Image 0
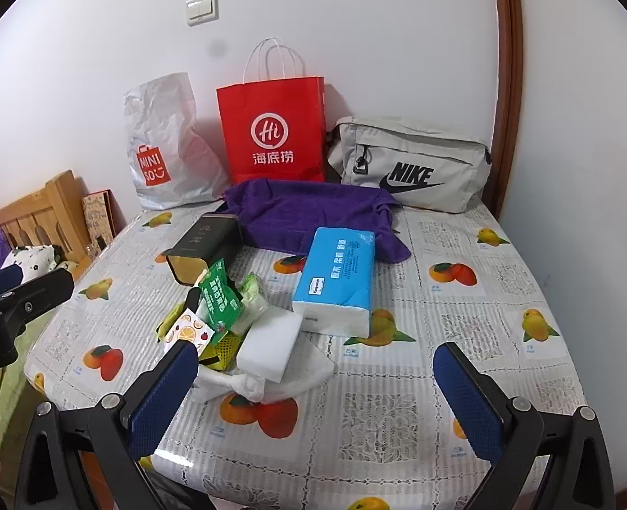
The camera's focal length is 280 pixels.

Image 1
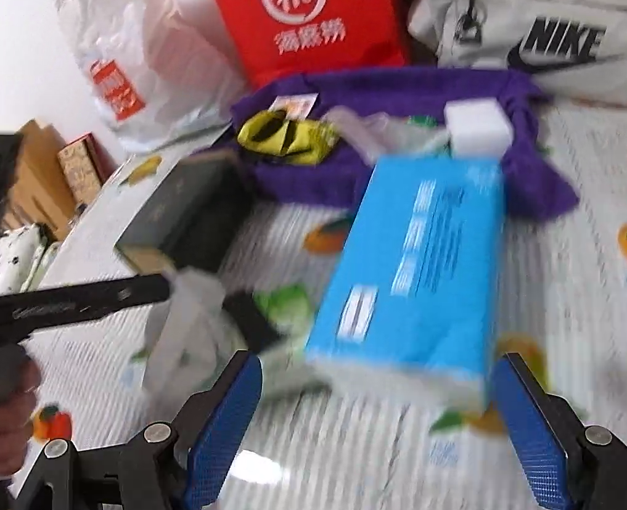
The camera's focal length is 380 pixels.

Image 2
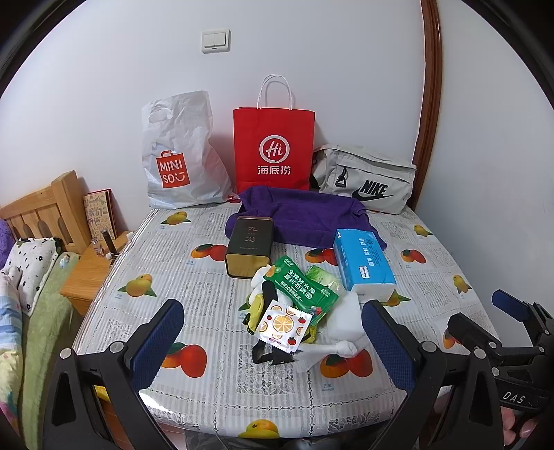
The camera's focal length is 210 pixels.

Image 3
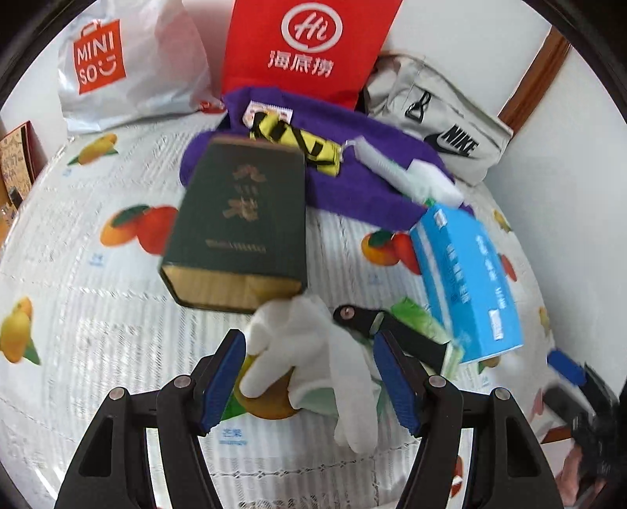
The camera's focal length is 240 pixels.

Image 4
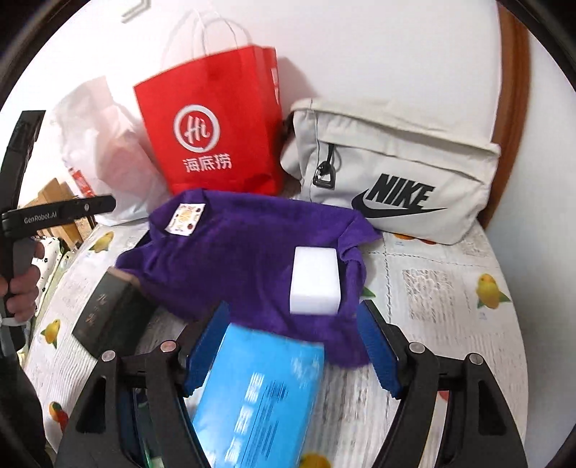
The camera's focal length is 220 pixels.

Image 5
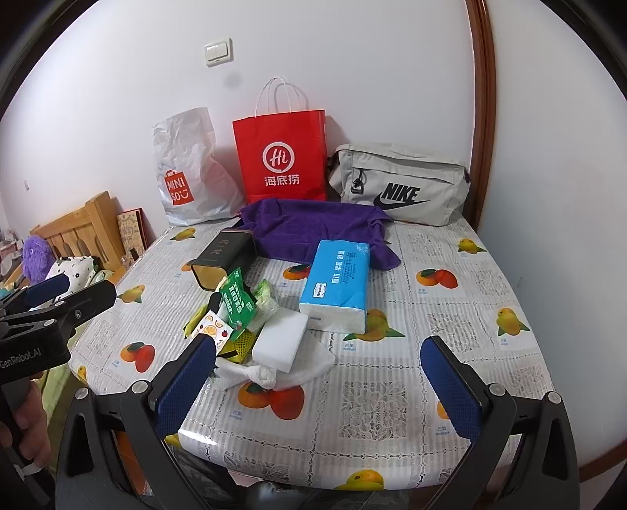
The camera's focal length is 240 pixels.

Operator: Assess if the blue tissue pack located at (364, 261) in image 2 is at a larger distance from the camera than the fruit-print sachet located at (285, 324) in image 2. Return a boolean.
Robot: True
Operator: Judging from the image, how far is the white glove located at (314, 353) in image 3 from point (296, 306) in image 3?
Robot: They're about 2.8 cm apart.
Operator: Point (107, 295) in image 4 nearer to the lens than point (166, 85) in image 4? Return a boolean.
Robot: True
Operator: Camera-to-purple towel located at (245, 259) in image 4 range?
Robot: 30.0 cm or so.
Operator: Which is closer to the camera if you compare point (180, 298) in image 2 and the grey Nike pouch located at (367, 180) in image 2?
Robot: It looks like point (180, 298) in image 2 is nearer.
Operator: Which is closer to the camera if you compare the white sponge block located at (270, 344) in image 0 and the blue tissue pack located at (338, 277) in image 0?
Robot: It's the white sponge block.
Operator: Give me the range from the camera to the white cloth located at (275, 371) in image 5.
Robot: Depth: 27.8 cm.
